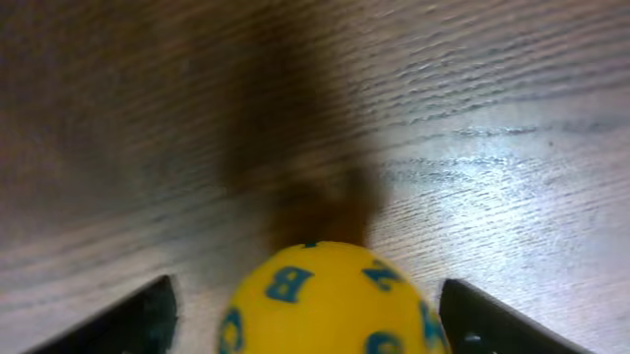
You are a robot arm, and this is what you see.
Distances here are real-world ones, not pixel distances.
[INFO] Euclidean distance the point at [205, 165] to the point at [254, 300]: 2in
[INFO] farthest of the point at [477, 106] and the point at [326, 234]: the point at [326, 234]
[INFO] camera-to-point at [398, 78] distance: 4in
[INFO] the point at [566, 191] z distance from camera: 4in
